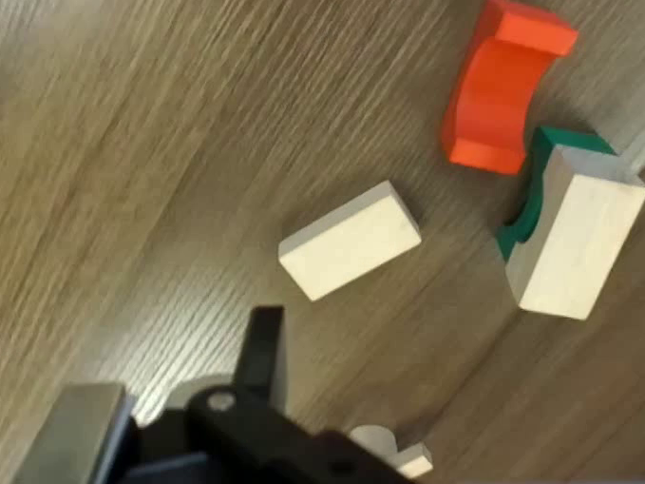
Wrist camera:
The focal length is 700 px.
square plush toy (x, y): not visible
the pale rectangular block seen at 350,242 real-world length: 6.2 cm
red-orange curved block position in the image: 495,96
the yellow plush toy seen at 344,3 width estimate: not in frame
